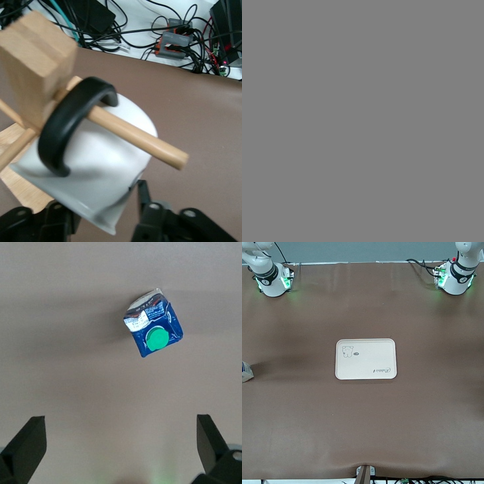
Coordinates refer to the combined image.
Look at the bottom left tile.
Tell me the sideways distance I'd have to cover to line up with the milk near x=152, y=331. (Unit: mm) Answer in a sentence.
Lining my fingers up with the milk near x=152, y=331 takes a sideways move of 33 millimeters to the right.
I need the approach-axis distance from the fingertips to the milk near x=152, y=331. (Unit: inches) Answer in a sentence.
Looking down the gripper's axis, the fingertips are behind the milk near x=152, y=331 by 8.0 inches.
